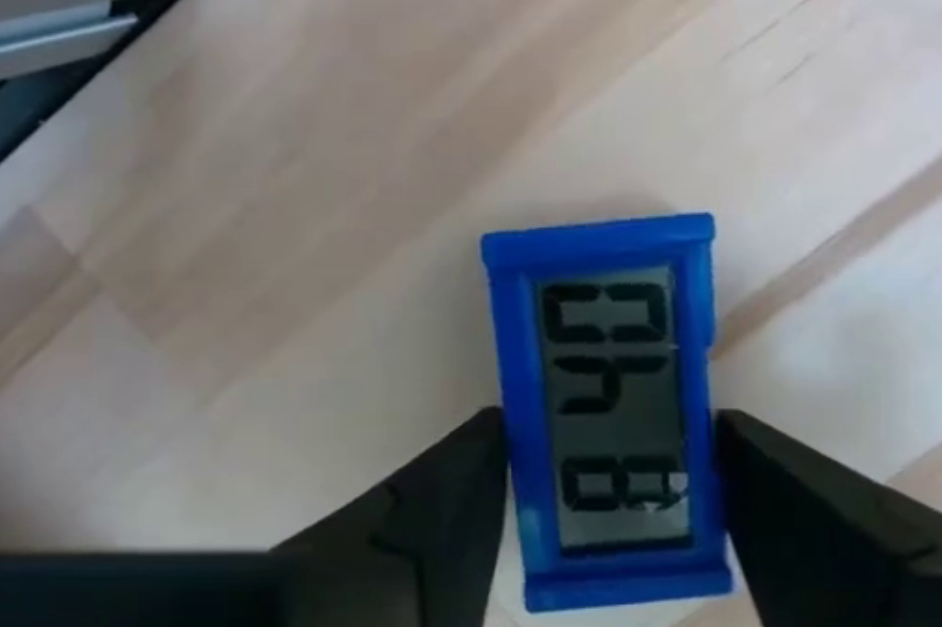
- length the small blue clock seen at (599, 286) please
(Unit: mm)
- 61 millimetres
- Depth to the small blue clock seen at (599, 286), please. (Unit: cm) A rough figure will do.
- 9 centimetres
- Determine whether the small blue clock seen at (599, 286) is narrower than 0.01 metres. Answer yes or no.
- no
